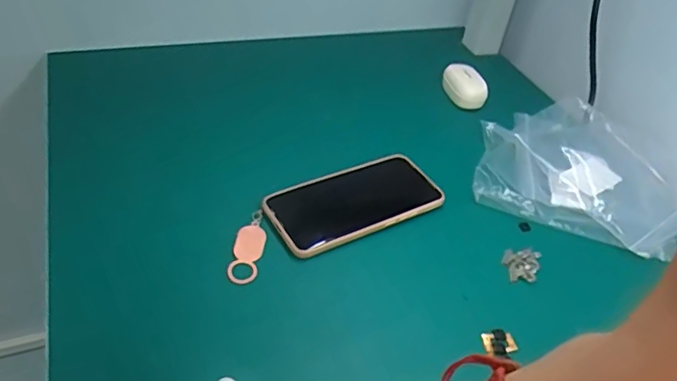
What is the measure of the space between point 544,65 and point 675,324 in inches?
31.90

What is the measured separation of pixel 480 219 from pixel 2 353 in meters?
0.833

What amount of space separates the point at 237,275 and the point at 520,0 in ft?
1.946

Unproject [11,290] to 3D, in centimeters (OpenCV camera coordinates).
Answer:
(-54.4, 16.6, 91.8)

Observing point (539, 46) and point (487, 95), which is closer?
point (487, 95)

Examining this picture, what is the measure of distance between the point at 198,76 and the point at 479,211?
12.09 inches

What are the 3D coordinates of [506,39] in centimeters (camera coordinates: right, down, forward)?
(25.1, -22.6, 82.3)

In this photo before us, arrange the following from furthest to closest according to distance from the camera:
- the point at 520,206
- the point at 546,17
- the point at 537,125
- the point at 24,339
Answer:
the point at 24,339 → the point at 546,17 → the point at 537,125 → the point at 520,206

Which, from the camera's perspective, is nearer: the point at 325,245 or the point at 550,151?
the point at 325,245

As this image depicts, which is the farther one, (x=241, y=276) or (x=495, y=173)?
(x=495, y=173)

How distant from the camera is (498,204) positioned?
1.773 feet

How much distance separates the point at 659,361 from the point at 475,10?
0.715m

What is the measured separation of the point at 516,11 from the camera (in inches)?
31.36

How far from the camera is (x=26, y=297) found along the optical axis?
0.941m

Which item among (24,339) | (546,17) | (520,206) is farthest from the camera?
(24,339)

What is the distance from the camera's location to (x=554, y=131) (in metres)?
0.598

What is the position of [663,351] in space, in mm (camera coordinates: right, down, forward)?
(75, 37, 127)

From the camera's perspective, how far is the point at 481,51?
80.7 centimetres

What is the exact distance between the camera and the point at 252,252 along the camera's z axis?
1.518 ft

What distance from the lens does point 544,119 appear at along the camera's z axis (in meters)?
0.604

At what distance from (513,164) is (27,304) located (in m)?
0.832

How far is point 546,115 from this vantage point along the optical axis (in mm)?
607

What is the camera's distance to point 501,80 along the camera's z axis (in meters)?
0.734
